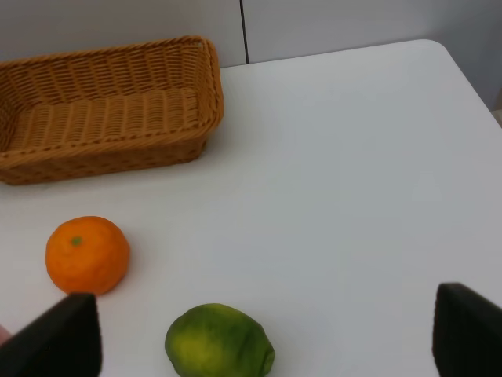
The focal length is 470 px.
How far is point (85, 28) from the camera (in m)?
0.623
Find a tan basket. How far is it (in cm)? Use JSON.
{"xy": [110, 118], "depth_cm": 61.0}
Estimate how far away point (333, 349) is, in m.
0.374
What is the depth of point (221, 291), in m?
0.422
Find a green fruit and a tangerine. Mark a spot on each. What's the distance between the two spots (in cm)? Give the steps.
Green fruit: at (220, 342), depth ≈ 33.0 cm
Tangerine: at (87, 254), depth ≈ 40.8 cm
Difference across the image ≈ 12.9 cm
Depth difference = 40.8 - 33.0 = 7.8 cm
Distance = √(difference across the image² + depth difference²) = √(12.9² + 7.8²) = 15.1 cm
